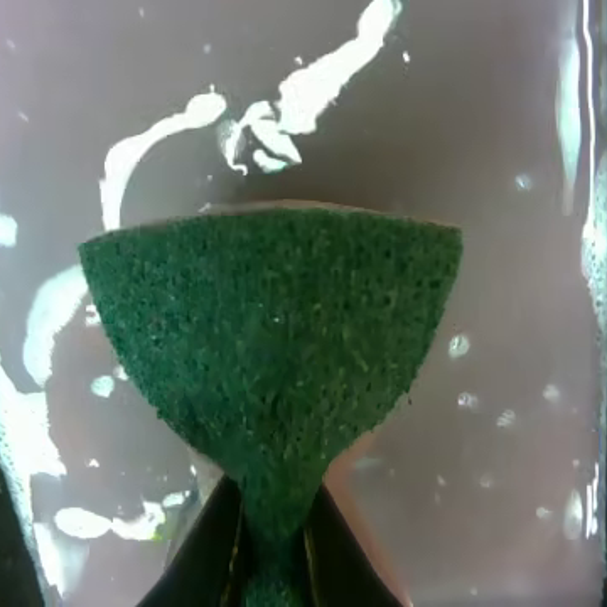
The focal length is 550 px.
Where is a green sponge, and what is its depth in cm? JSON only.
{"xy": [268, 306], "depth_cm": 7.9}
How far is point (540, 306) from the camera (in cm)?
14.5
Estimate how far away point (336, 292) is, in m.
0.080
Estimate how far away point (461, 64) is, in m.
0.132
